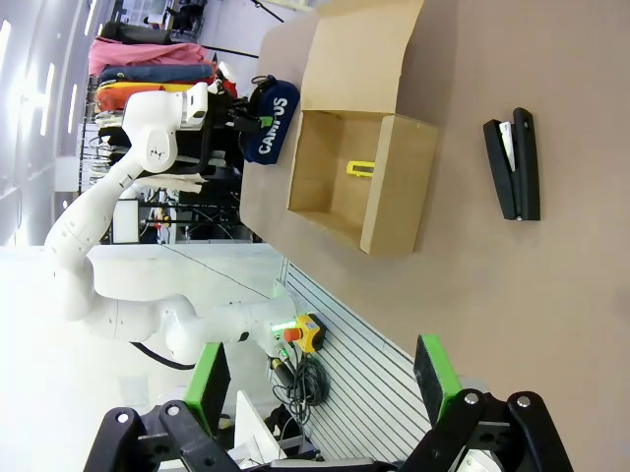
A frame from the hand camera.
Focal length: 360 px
The z-distance from the camera to pixel column 301, row 262 is 77.9 cm.
The distance from the camera to pixel column 91, row 413 is 160.0 cm.
The camera sees pixel column 493, row 101 at a depth of 37.0 cm.
Pixel column 350, row 384 has a depth from the camera of 85.3 cm.
Of pixel column 296, row 260 and pixel column 507, row 288, the more distant from the viewpoint is pixel column 296, row 260.
